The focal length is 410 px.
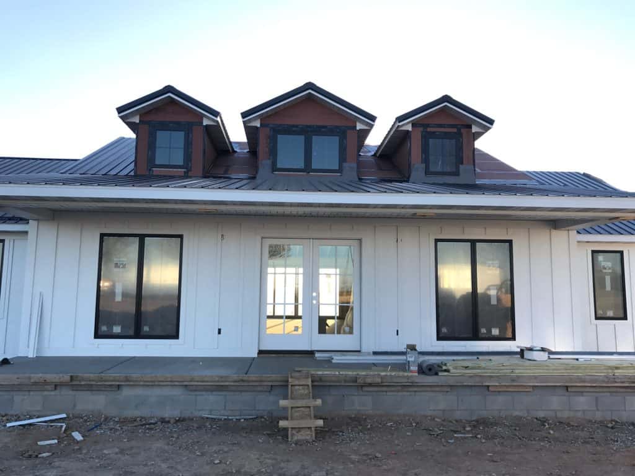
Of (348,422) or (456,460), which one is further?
(348,422)

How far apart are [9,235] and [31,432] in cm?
435

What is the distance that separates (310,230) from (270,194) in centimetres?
191

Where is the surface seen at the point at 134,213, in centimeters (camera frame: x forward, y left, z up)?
(730, 327, 44)

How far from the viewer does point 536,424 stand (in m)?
5.66

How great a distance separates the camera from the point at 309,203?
5.96 m

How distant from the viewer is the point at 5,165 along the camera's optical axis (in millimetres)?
10469

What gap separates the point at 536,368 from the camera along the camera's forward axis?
19.8 ft

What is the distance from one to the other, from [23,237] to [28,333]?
77.3 inches

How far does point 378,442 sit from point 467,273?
3.86 m

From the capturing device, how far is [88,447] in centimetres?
464

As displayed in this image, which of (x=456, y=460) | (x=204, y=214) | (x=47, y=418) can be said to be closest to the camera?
(x=456, y=460)

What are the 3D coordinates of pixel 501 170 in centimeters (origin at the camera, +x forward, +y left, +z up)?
(905, -409, 149)

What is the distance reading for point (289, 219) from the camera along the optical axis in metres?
7.43

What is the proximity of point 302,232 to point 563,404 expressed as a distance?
16.0ft

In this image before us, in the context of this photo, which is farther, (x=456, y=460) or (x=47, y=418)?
(x=47, y=418)

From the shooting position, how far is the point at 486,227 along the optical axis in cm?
768

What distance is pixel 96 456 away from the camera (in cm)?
440

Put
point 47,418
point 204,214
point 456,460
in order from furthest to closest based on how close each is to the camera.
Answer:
point 204,214
point 47,418
point 456,460

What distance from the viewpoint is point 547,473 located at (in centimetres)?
411

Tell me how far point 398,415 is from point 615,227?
666 cm

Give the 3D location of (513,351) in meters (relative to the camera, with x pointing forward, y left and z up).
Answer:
(7.40, -3.54, -2.06)

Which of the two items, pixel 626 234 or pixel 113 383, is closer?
pixel 113 383
